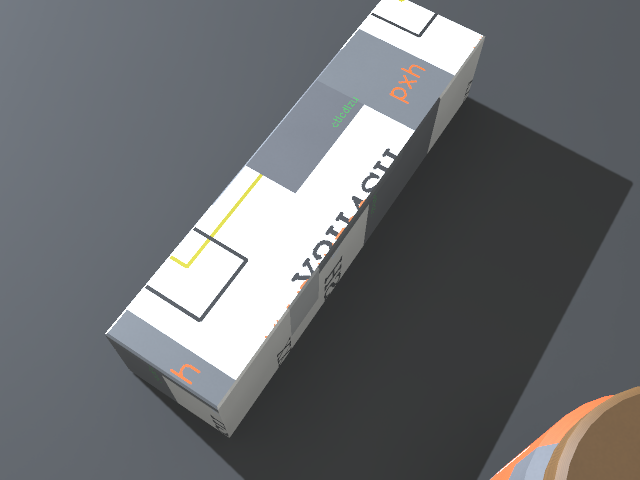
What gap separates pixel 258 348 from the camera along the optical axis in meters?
0.25

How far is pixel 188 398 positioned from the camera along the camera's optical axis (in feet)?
0.83

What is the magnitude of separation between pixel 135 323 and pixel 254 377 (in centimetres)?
4.5

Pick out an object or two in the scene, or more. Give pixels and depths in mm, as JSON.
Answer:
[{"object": "box", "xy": [297, 215], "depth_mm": 269}]

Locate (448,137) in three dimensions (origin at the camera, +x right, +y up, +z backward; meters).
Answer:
(0.058, 0.046, -0.335)

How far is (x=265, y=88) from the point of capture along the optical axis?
34.7 cm

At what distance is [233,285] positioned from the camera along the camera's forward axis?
0.841ft

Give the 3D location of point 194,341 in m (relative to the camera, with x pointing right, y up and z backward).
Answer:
(-0.042, -0.034, -0.247)

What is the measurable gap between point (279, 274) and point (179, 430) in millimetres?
71

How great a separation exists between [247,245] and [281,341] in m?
0.04

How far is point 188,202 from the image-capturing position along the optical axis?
0.32m

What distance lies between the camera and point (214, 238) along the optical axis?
265 millimetres

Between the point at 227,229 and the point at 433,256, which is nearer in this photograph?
the point at 227,229

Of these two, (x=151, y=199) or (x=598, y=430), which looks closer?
(x=598, y=430)

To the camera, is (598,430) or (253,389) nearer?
(598,430)

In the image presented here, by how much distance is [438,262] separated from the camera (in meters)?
0.31

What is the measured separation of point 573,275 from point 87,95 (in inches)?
9.02

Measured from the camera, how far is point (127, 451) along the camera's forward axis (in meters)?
0.27
